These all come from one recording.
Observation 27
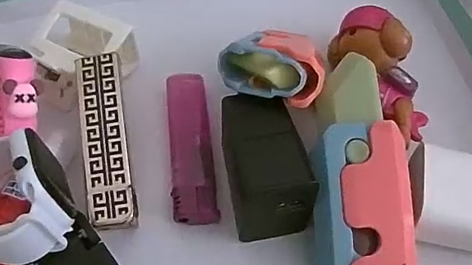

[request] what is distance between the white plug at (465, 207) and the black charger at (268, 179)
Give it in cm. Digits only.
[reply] 8.9
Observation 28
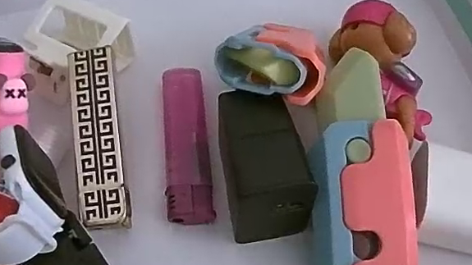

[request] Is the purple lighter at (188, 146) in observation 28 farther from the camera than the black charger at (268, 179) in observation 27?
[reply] Yes.
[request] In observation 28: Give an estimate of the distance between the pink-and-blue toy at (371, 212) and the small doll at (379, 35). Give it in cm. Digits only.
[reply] 9.1
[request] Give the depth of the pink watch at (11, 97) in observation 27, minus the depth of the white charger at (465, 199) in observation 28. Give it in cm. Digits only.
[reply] 2.8
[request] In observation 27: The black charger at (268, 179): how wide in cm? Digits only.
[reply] 3.2
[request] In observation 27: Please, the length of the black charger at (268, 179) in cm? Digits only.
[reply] 5.8
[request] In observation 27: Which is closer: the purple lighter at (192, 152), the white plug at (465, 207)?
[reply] white plug
